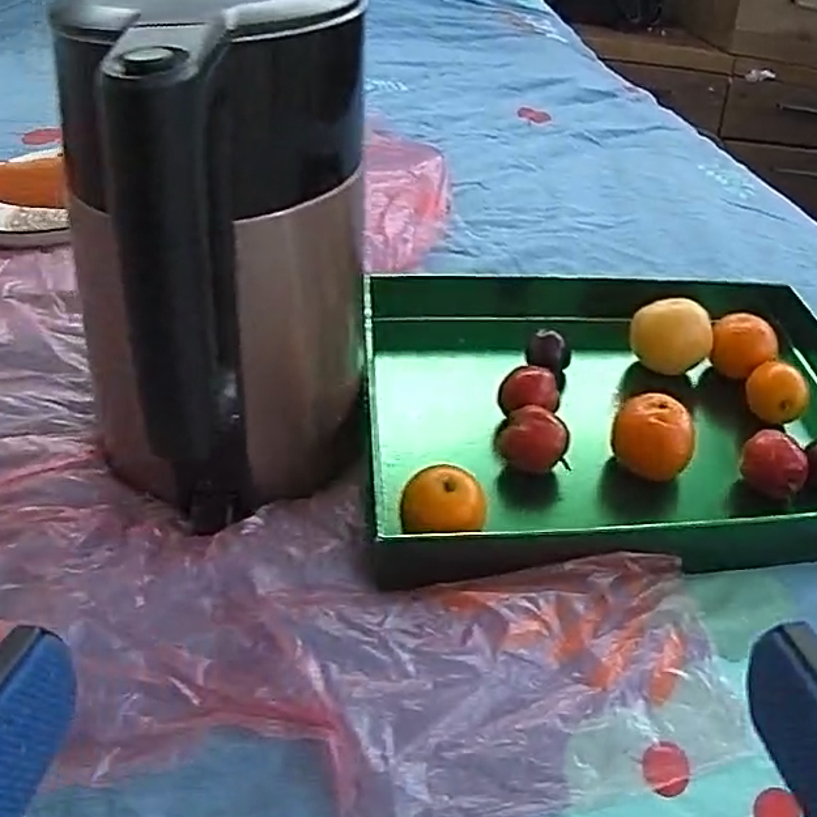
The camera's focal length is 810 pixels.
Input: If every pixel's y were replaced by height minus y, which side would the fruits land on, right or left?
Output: right
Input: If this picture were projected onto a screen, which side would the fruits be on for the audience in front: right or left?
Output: right
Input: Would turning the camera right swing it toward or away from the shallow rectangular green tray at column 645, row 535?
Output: toward
